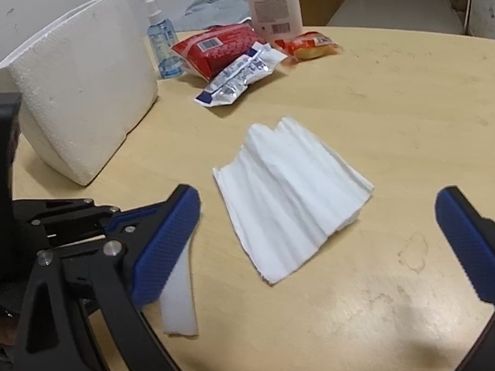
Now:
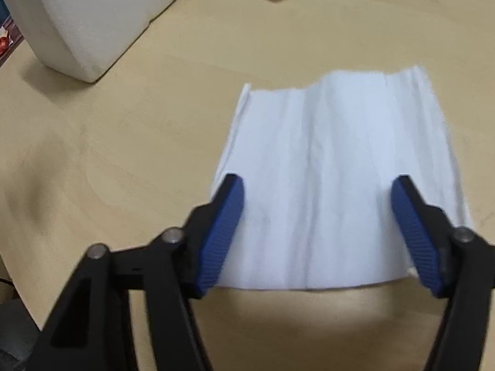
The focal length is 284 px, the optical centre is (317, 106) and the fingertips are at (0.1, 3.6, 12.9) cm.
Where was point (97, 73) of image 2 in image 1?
[87, 178]
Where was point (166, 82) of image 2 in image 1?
[139, 191]
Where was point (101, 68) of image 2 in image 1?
[91, 174]
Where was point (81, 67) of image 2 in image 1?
[74, 173]
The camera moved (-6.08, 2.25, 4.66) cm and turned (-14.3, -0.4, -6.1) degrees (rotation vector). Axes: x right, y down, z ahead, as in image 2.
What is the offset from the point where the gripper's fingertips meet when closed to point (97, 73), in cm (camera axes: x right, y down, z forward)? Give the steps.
Match in image 1: (87, 178)
Lens distortion: too large to triangulate
Depth by eye: about 19.3 cm
Right of the camera: about -19.4 cm
Down from the camera: about -2.9 cm
From the fingertips = (right, down, depth) - fingertips = (-19.4, -2.9, 19.3) - (0.1, 3.6, 12.9) = (-19.5, -6.5, 6.4) cm
Would the fingertips close on that exact spot? no
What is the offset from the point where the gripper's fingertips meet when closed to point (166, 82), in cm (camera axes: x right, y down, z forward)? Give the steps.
Match in image 1: (139, 191)
Lens distortion: too large to triangulate
Depth by eye: about 19.0 cm
Right of the camera: about -11.3 cm
Down from the camera: about -1.8 cm
From the fingertips = (right, down, depth) - fingertips = (-11.3, -1.8, 19.0) - (0.1, 3.6, 12.9) = (-11.4, -5.4, 6.1) cm
Would the fingertips close on that exact spot? no
